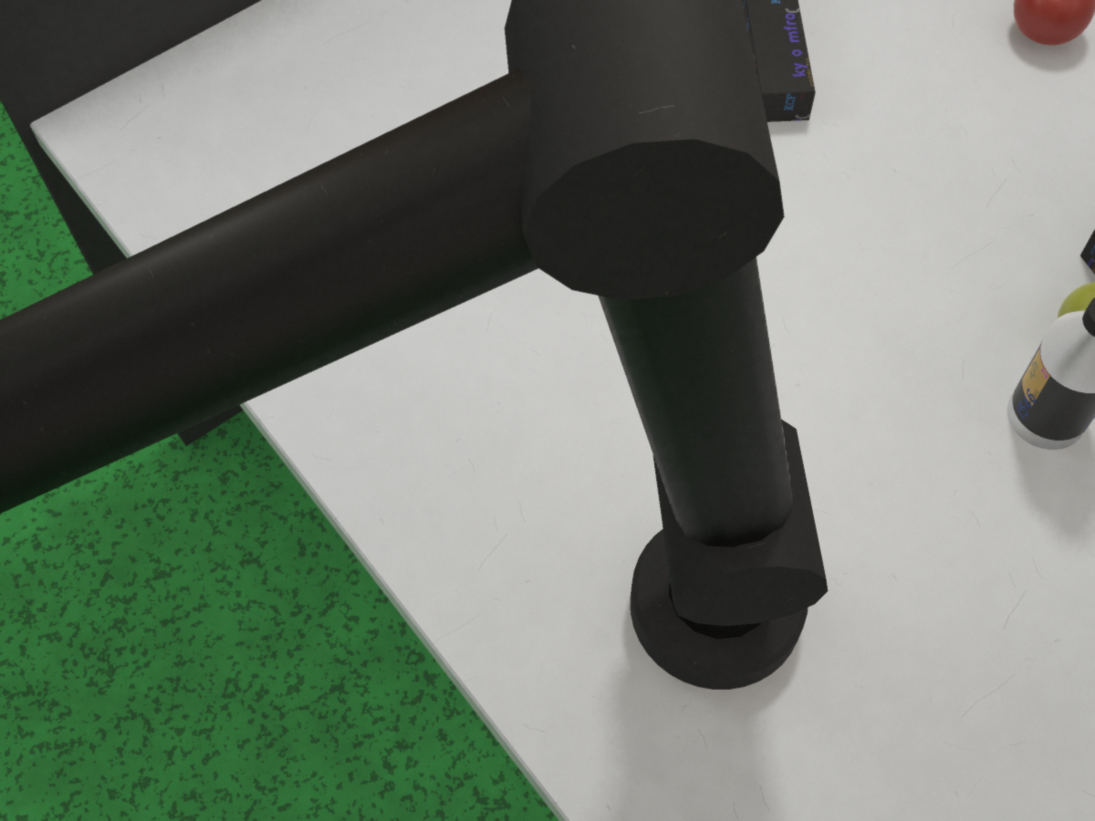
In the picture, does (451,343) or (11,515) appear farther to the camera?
(11,515)

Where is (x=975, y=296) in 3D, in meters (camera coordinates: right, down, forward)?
(0.347, -0.092, 1.102)

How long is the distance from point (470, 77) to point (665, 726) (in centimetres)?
61.4

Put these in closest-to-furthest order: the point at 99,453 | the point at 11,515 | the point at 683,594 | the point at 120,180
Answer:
1. the point at 99,453
2. the point at 683,594
3. the point at 120,180
4. the point at 11,515

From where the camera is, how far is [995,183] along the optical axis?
1.159 m

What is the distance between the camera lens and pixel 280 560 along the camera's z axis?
5.413ft

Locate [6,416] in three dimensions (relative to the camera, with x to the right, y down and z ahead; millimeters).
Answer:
(-209, 2, 524)

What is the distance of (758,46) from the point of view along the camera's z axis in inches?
46.88

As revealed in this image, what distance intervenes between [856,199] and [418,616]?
0.514 metres

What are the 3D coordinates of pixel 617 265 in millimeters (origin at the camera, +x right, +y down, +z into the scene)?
(26, -54, 508)

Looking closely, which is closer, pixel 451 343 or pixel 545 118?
pixel 545 118

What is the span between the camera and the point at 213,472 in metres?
1.710

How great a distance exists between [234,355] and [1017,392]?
69.5 cm

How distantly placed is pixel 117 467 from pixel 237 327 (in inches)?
50.54

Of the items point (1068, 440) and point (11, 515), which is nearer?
point (1068, 440)

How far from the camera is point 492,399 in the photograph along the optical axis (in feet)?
3.484

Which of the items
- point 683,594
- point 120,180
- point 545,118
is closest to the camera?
point 545,118

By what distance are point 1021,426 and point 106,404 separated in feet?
2.405

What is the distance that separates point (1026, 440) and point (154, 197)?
29.23 inches

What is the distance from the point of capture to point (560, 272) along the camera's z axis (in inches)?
20.00

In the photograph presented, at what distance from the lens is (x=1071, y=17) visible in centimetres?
118.7

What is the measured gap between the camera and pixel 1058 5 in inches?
46.62

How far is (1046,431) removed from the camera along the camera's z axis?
101.3 cm
